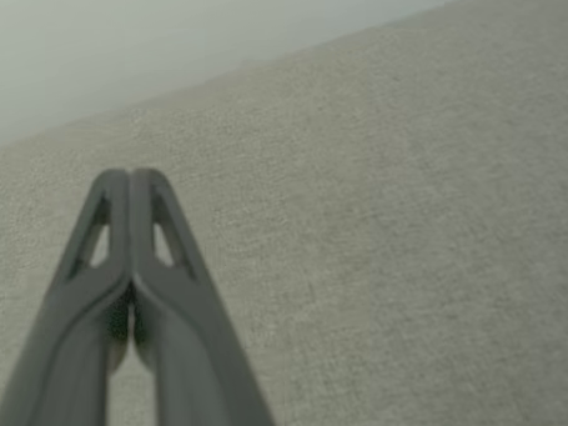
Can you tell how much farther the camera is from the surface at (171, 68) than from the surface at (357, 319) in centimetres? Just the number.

37.9

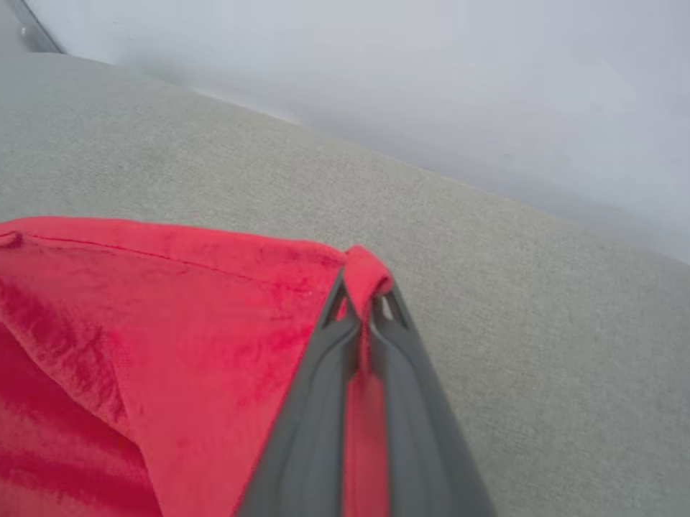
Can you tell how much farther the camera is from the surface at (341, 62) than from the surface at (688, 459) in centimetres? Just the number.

25.8

